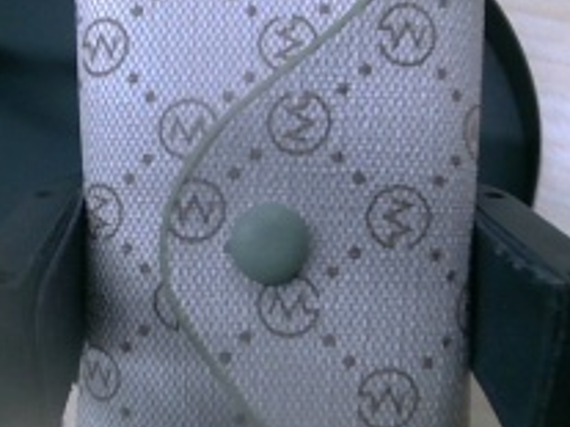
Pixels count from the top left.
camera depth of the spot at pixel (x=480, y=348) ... 8.9 centimeters
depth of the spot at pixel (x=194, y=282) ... 8.1 centimeters
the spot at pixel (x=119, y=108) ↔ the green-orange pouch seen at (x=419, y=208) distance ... no green-orange pouch in this image
